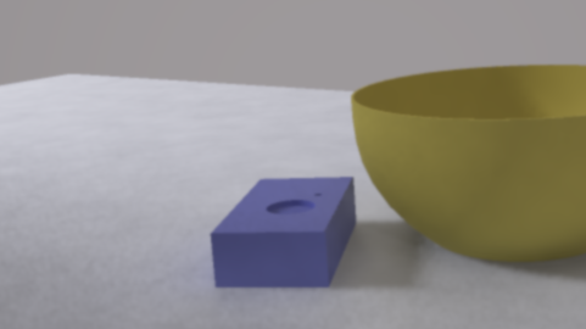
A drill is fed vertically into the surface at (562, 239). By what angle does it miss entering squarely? 48 degrees
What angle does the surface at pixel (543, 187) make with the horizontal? 77 degrees
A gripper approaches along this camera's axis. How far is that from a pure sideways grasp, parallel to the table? 14 degrees
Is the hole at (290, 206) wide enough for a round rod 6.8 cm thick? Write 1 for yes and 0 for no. 0
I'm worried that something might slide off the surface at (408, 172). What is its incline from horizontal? 77 degrees
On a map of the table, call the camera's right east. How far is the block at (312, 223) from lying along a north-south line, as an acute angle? 13 degrees
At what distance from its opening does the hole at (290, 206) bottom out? 0.4 cm
